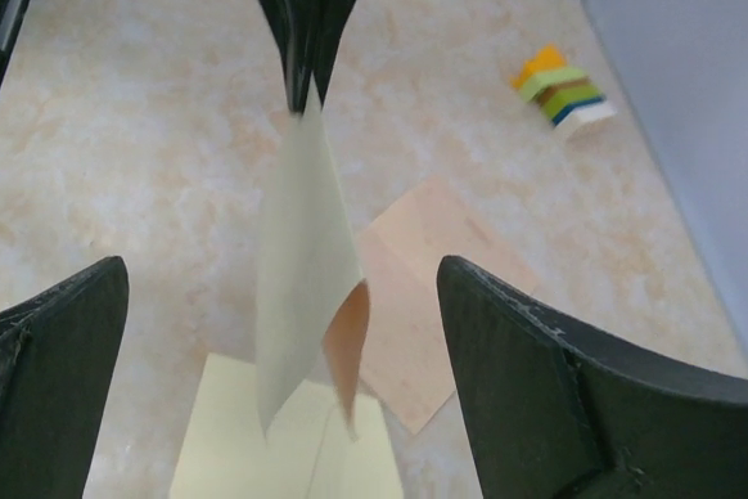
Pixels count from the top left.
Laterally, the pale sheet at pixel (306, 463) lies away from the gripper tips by 0.4 inches right.
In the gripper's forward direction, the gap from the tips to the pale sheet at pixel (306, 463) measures 0.8 inches.
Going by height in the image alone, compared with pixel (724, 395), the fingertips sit higher.
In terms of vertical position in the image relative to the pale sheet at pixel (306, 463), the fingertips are further up.
